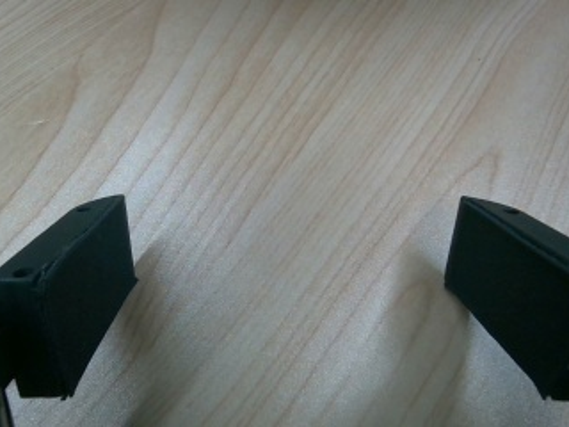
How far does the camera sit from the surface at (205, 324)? 9.4 cm
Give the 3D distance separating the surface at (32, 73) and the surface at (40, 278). 10.1 cm
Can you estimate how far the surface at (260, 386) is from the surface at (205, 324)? 2.0 cm
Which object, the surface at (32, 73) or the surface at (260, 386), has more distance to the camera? The surface at (32, 73)
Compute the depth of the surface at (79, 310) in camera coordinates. 6.7 cm
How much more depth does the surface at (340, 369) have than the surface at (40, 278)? 3.4 cm
